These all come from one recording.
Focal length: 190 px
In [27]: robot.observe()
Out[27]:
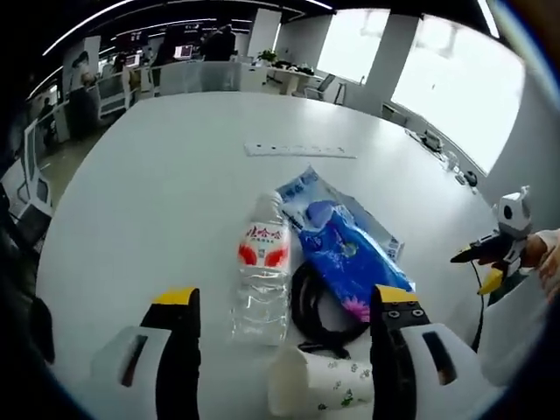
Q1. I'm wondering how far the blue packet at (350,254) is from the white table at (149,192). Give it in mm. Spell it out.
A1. Three hundred one millimetres.

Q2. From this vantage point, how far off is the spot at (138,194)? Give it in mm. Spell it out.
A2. Two hundred twenty-six millimetres.

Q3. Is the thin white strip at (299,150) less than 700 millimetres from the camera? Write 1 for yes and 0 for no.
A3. 1

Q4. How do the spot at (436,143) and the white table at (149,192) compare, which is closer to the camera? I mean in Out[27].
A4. The white table at (149,192).

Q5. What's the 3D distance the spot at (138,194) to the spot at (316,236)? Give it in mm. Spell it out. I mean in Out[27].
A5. Two hundred seventy-six millimetres.

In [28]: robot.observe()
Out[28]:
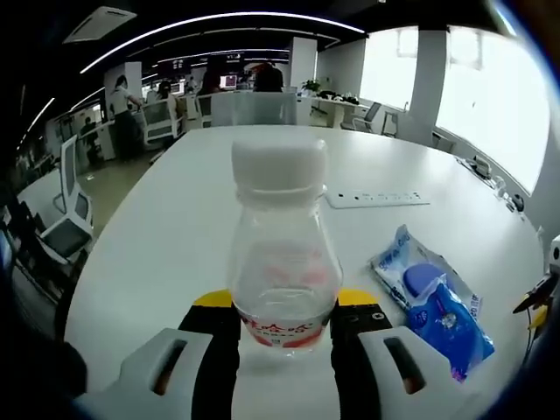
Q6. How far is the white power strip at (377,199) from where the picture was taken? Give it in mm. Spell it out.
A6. Three hundred fifty-three millimetres.

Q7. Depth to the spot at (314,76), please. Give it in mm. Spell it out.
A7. Four thousand four hundred seventy-eight millimetres.

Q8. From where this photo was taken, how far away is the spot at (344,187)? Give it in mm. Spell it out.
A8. Three hundred seventy-nine millimetres.

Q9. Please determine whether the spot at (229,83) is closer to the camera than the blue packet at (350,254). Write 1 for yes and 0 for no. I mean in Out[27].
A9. 0

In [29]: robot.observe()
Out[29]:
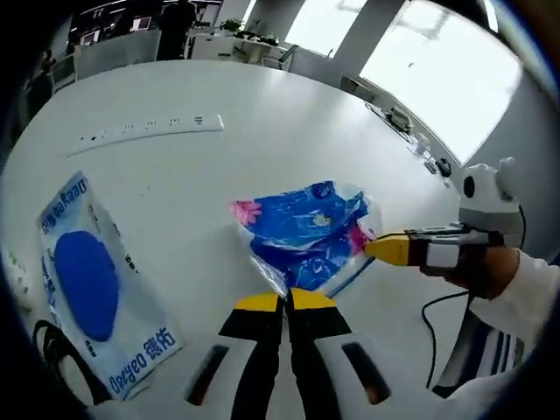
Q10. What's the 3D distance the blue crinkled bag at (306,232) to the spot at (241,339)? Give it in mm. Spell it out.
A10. Ninety-seven millimetres.

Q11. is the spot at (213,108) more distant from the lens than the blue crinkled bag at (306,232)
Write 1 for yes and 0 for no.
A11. 1

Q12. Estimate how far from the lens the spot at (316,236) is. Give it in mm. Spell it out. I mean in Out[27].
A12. Two hundred ten millimetres.

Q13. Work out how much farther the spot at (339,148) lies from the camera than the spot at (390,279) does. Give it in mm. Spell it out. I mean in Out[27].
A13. Three hundred twenty millimetres.

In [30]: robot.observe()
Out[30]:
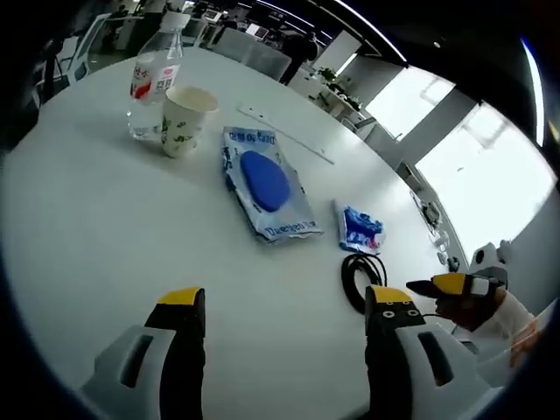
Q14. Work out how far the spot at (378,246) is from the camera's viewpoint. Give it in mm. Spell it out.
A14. Three hundred fifty-nine millimetres.

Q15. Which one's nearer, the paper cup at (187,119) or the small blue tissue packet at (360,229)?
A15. The paper cup.

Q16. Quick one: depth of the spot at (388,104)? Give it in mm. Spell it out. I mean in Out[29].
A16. One thousand six hundred seventy-five millimetres.

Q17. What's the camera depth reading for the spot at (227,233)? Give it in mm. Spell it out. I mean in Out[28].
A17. Two hundred fifty-eight millimetres.

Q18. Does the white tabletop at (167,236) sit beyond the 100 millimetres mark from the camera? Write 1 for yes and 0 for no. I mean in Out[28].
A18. 1

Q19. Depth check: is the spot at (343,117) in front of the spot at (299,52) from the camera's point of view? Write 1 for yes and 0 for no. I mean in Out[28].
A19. 1

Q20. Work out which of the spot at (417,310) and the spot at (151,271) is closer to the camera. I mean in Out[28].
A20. The spot at (417,310).

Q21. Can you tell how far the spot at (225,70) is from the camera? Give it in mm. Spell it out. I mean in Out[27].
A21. Seven hundred eight millimetres.

